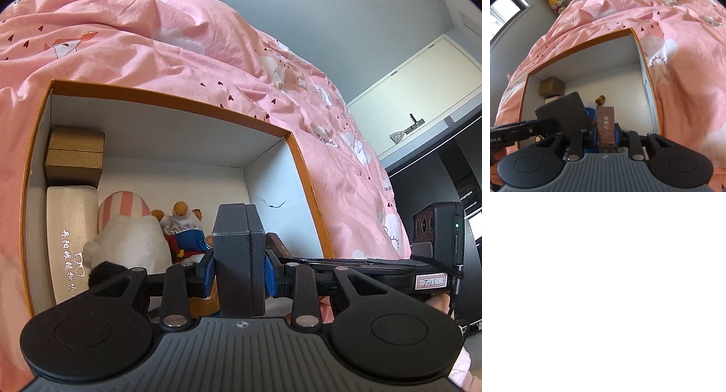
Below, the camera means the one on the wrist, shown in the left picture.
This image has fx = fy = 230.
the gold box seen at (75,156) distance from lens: 156 millimeters.
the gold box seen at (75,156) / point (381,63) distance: 2715 millimeters.
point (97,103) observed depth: 153 millimeters.
